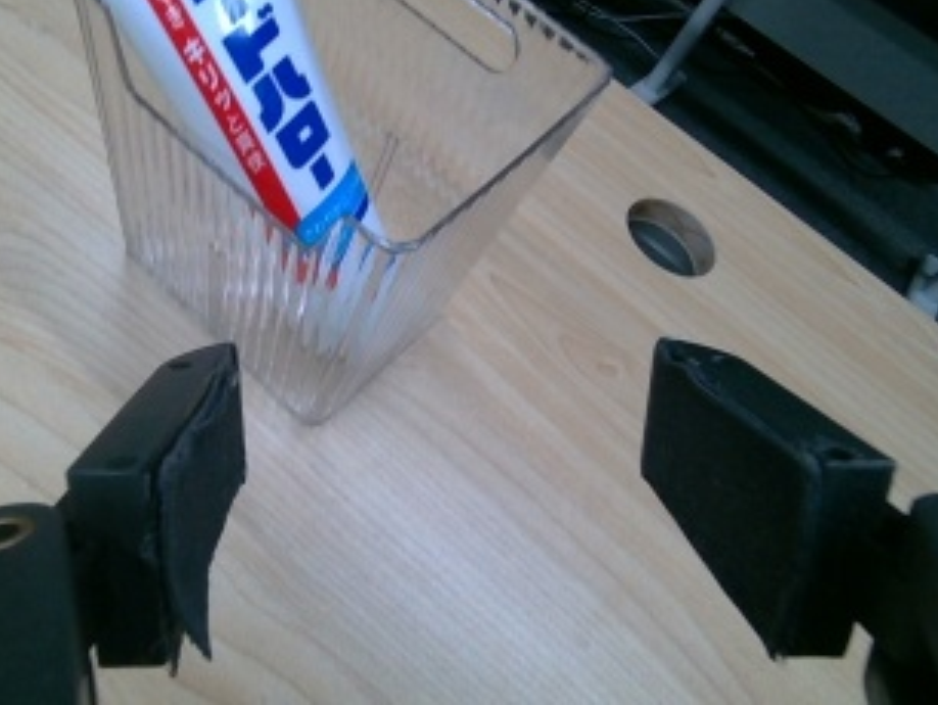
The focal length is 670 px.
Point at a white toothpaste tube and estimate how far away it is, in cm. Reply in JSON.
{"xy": [209, 22], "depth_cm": 16.1}
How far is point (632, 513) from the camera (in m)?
0.244
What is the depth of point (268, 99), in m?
0.174
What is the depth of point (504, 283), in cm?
28.5
